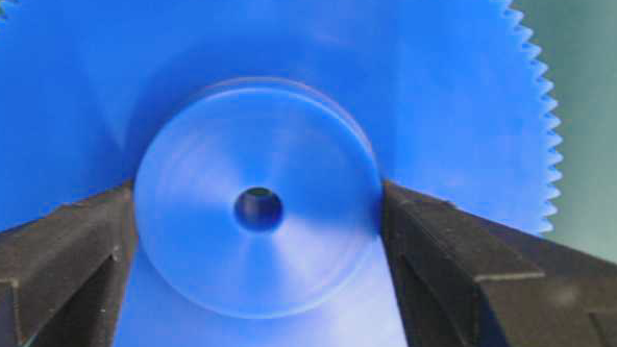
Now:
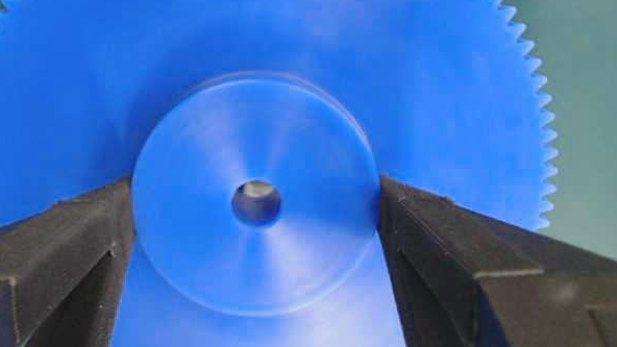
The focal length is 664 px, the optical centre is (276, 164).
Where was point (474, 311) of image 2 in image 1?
on the gripper
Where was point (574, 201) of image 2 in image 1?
out of view
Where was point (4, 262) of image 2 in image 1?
on the gripper
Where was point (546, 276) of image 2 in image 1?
on the gripper
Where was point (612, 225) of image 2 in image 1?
out of view
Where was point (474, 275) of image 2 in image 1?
on the gripper
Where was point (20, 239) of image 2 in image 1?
on the gripper
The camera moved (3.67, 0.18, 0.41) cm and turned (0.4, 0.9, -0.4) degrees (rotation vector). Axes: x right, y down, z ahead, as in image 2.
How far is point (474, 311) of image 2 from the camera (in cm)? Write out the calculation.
Same point in image 1: it moves with the camera, so can't triangulate
Estimated depth: about 9.4 cm
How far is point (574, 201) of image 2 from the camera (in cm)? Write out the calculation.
Same point in image 1: out of view, so can't triangulate
Estimated depth: about 26.6 cm
